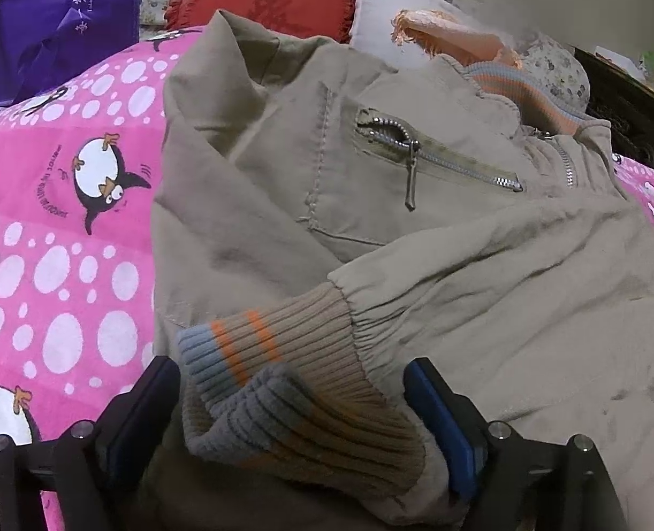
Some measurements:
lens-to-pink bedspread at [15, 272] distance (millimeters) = 96
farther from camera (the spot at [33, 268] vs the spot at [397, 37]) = spot at [397, 37]
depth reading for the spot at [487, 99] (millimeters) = 193
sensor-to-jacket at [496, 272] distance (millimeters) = 119
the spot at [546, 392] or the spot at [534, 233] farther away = spot at [534, 233]
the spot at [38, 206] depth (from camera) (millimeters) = 117
